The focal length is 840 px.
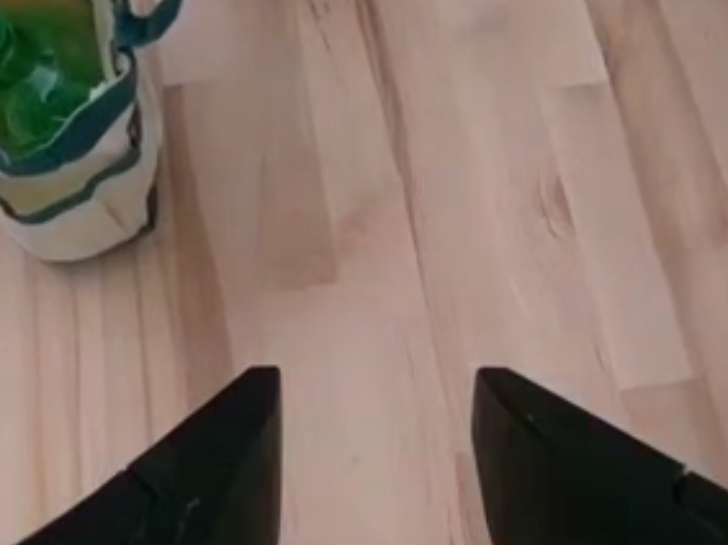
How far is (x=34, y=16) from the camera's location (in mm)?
403

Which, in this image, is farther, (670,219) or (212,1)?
(212,1)

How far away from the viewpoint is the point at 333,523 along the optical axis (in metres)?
0.43

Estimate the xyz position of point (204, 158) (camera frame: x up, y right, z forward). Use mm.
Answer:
(71, -99, 510)

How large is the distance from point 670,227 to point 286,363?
0.23 metres

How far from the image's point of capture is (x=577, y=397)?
0.45 m

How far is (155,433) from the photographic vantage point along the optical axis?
44.9 centimetres

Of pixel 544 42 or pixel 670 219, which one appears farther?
pixel 544 42

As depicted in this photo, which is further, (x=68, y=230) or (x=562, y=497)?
(x=68, y=230)

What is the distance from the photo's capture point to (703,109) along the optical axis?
51.6 cm

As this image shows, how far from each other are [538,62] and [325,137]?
0.468ft

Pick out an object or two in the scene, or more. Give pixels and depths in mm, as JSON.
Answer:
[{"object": "green spray bottle", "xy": [6, 42], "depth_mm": 397}]

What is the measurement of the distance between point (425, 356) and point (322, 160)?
136 millimetres

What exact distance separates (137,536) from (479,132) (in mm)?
470

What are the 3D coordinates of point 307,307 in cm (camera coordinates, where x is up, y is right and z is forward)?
(-2.0, -3.3, 47.4)

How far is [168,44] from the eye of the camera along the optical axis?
1.775ft

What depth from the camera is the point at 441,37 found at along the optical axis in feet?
1.77

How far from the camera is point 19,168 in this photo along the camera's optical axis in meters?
0.36
